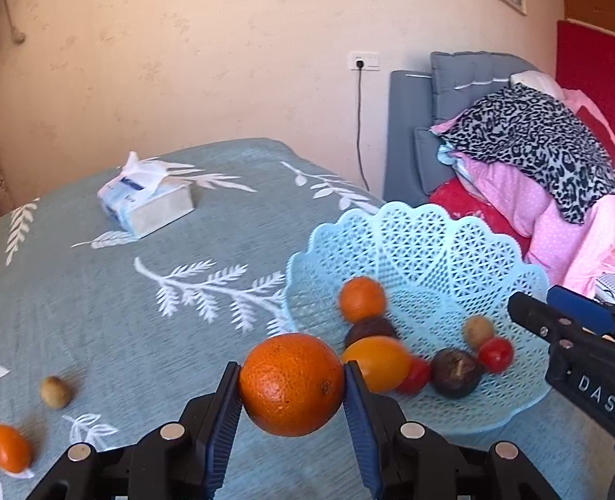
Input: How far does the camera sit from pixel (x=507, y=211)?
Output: As far as I can tell, pixel (x=507, y=211) is 44.5 inches from the camera.
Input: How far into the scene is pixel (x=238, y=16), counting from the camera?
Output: Pixel (x=238, y=16) sits 37.6 inches from the camera.
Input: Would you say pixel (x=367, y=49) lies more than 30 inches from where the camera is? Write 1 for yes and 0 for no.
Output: 1
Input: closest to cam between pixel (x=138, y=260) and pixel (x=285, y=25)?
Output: When pixel (x=138, y=260) and pixel (x=285, y=25) are compared by distance to the camera, the closer is pixel (x=138, y=260).
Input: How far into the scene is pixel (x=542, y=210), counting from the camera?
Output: The camera's distance to pixel (x=542, y=210) comes out to 37.6 inches.
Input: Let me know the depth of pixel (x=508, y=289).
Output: The picture puts pixel (x=508, y=289) at a depth of 9.5 inches.
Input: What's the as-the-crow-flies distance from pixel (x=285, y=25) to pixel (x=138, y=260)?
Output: Measured in 3D, the distance from pixel (x=285, y=25) to pixel (x=138, y=260) is 46.3 inches.
